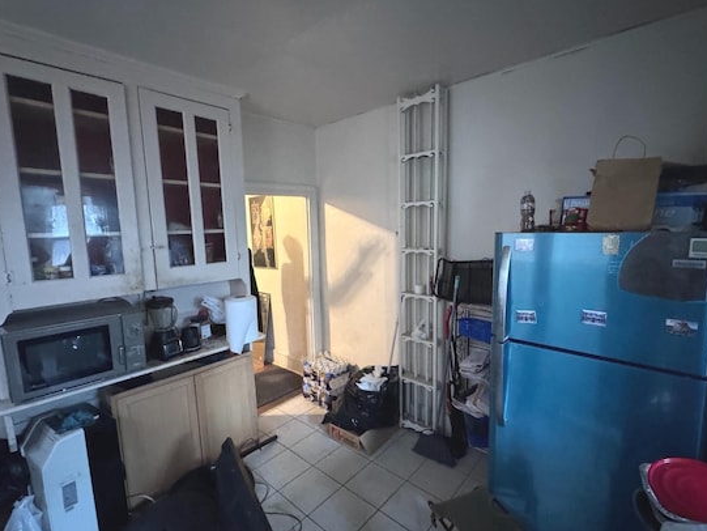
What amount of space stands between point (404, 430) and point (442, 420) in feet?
1.07

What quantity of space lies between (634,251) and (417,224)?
1.55m

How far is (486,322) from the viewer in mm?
2108

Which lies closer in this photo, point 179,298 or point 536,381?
point 536,381

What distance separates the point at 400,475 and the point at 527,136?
91.6 inches

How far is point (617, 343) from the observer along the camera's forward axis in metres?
1.16

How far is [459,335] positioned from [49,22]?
2.74m

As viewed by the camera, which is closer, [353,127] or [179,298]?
[179,298]

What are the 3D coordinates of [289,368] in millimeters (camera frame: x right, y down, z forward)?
(-731, 1194, 3844)

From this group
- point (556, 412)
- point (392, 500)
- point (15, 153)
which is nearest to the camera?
point (556, 412)

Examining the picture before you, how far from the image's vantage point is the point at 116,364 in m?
1.84

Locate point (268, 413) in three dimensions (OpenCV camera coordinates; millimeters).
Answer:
(-751, 1330, 2967)

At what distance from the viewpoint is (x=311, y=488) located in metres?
2.08

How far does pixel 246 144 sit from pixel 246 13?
4.53 feet

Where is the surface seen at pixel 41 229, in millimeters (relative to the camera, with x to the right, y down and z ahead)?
(-1552, -176, 1721)

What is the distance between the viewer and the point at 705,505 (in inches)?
31.7

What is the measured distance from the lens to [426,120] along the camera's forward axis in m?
2.42

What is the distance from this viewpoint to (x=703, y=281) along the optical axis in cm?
100

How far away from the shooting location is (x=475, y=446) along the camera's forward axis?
2261mm

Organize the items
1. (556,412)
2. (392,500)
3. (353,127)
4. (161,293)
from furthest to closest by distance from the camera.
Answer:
1. (353,127)
2. (161,293)
3. (392,500)
4. (556,412)

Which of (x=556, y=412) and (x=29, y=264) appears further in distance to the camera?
(x=29, y=264)

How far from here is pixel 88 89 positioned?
179 cm

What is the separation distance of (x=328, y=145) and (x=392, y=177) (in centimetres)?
82
